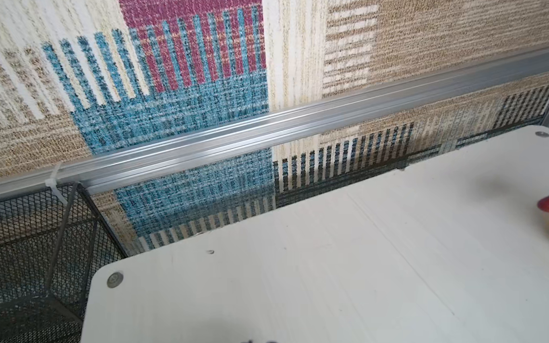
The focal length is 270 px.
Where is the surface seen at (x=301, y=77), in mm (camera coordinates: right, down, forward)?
(32, -109, 338)

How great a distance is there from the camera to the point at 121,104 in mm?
278

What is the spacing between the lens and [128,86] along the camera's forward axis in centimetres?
27.2

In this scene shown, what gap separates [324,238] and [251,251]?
6.3 centimetres

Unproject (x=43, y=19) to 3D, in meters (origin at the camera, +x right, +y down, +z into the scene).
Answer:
(-0.196, -0.120, 0.219)

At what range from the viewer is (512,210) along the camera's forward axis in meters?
0.242

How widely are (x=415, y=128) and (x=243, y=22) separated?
330 millimetres

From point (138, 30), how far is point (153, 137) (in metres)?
0.108

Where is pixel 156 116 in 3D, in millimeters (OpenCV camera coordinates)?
(-135, -57, 299)

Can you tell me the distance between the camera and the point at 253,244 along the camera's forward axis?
22.9 cm

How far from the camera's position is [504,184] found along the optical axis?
267 mm

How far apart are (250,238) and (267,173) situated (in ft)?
0.586

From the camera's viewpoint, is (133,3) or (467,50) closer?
(133,3)

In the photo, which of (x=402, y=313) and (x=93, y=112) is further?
(x=93, y=112)

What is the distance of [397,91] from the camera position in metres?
0.361

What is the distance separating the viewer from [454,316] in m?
0.178

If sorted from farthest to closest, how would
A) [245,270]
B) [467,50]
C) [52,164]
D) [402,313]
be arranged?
[467,50] → [52,164] → [245,270] → [402,313]

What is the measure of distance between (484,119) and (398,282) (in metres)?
0.456

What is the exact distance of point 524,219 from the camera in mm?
234

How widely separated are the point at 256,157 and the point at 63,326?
40.2 centimetres

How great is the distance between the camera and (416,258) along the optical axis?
21.1cm

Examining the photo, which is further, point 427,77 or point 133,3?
point 427,77

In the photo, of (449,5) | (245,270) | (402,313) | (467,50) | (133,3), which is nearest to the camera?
(402,313)
